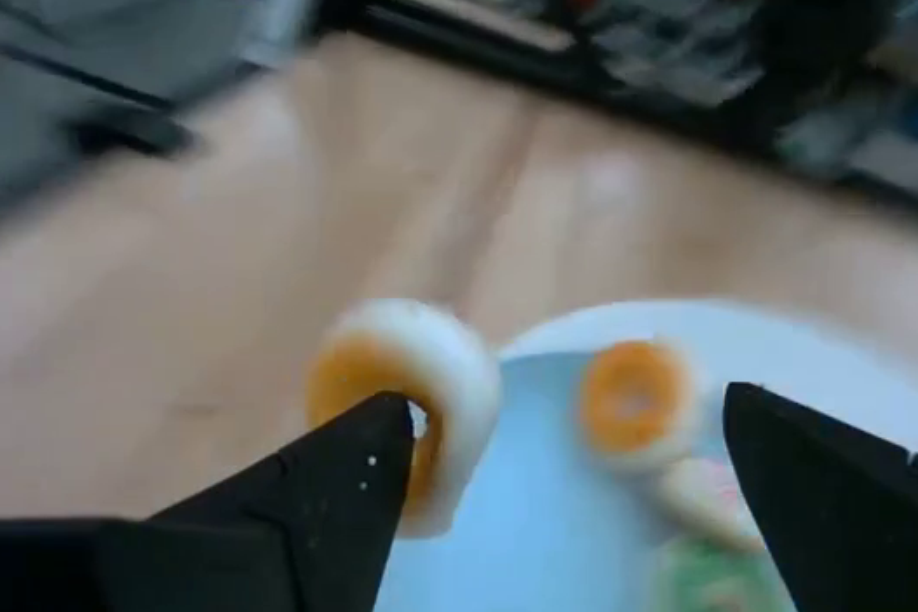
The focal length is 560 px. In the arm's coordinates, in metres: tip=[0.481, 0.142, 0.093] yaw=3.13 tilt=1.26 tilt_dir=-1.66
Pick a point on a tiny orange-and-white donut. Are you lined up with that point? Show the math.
Tiny orange-and-white donut: at (462, 384)
Going straight down, the gripper lands at: (477, 594)
Gap right in the picture ≈ -0.021 m
Gap up in the picture ≈ 0.003 m
Picture right, in the arm's axes = (cos(yaw), sin(yaw)) = (cos(3.13), sin(3.13)) = (-1.000, 0.012)
Picture up, in the arm's axes = (-sin(yaw), cos(yaw)) = (-0.012, -1.000)
Move = gap right · picture right + gap up · picture up = -0.021 · (-1.000, 0.012) + 0.003 · (-0.012, -1.000) = (0.021, -0.003) m
Goal = tip + move = (0.481, 0.142) + (0.021, -0.003) = (0.502, 0.139) m
Distance to move = √(0.021² + (-0.003)²) = 0.021 m
Lined up (within 0.02 m)? 0.021 ≥ 0.02, so no
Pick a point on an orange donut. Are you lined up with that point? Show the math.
Orange donut: at (634, 396)
Going straight down, the gripper lands at: (477, 594)
Gap right in the picture ≈ 0.048 m
Gap up in the picture ≈ 0.065 m
Picture right, in the arm's axes = (cos(yaw), sin(yaw)) = (cos(3.13), sin(3.13)) = (-1.000, 0.012)
Picture up, in the arm's axes = (-sin(yaw), cos(yaw)) = (-0.012, -1.000)
Move = gap right · picture right + gap up · picture up = 0.048 · (-1.000, 0.012) + 0.065 · (-0.012, -1.000) = (-0.049, -0.064) m
Goal = tip + move = (0.481, 0.142) + (-0.049, -0.064) = (0.432, 0.078) m
Distance to move = √((-0.049)² + (-0.064)²) = 0.081 m
Lined up (within 0.02 m)? 0.081 ≥ 0.02, so no
